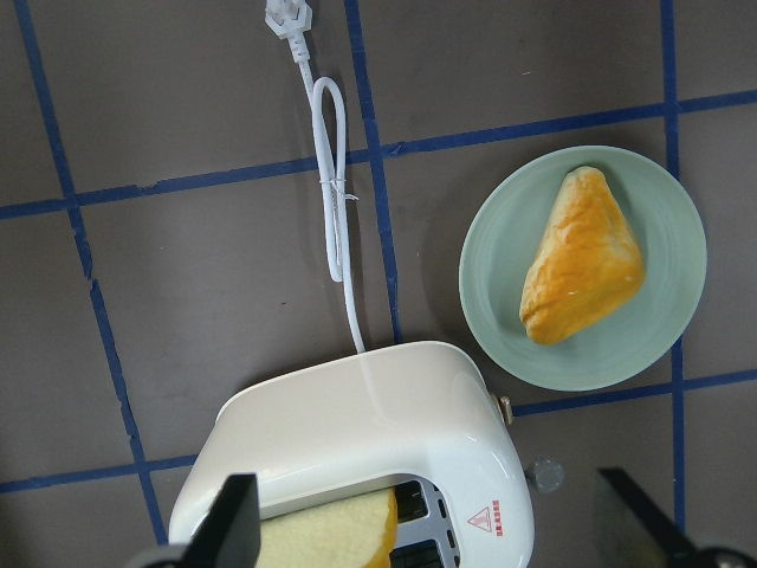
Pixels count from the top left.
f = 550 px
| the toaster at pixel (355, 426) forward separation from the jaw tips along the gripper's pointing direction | 18.5 cm |
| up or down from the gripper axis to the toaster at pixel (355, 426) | down |
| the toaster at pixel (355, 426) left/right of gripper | left |
